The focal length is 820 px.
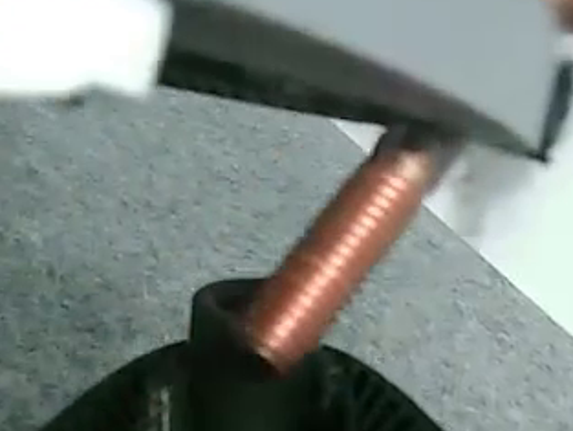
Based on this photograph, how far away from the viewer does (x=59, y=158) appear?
0.403 m

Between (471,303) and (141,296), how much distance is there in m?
0.207

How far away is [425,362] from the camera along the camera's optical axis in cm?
40.1

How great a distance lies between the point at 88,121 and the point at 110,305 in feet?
0.472

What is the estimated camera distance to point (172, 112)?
0.498m

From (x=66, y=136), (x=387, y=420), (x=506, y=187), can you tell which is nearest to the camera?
(x=387, y=420)

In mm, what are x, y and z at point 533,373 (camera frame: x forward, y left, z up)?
(439, -131, -84)

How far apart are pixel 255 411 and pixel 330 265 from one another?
24mm

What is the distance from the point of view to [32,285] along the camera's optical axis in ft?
1.062

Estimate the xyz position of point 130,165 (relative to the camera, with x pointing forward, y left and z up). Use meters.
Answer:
(0.427, 0.080, 0.026)

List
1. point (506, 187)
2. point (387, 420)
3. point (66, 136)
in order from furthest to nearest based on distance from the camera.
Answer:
point (506, 187), point (66, 136), point (387, 420)

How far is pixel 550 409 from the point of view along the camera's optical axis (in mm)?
418

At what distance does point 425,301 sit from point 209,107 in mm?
187

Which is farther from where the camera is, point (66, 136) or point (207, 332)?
point (66, 136)

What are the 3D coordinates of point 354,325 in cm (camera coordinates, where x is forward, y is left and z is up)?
(39.9, -3.3, -5.3)

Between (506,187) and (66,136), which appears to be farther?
(506,187)

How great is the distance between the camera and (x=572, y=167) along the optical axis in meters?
0.488

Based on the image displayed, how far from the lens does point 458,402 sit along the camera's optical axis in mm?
386

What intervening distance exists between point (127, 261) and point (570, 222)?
27.2 cm

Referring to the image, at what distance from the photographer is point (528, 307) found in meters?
0.500

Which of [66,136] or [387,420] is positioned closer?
[387,420]

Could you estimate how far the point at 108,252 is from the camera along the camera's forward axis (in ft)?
1.185

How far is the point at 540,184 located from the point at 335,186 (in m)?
0.125
